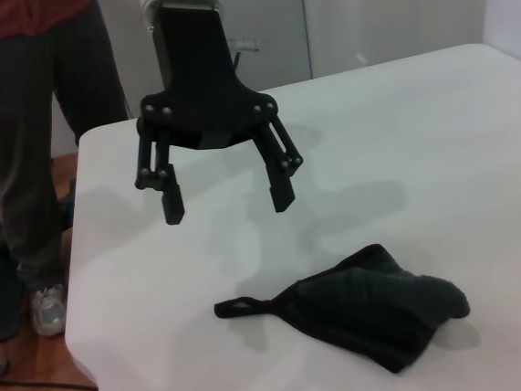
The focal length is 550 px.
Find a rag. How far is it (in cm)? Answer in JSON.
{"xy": [364, 313], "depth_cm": 37.4}
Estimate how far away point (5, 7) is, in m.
1.102
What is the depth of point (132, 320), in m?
0.415
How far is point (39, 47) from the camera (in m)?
1.180
